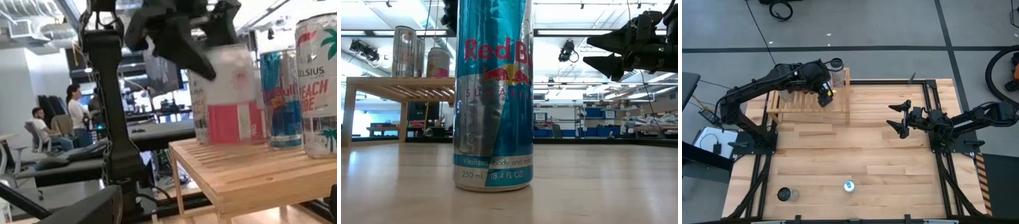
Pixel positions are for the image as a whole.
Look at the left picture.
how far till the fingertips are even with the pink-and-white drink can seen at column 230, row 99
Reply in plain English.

Approximately 25.8 cm.

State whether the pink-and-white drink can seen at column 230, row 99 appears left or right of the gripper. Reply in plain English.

Right, judging by the image.

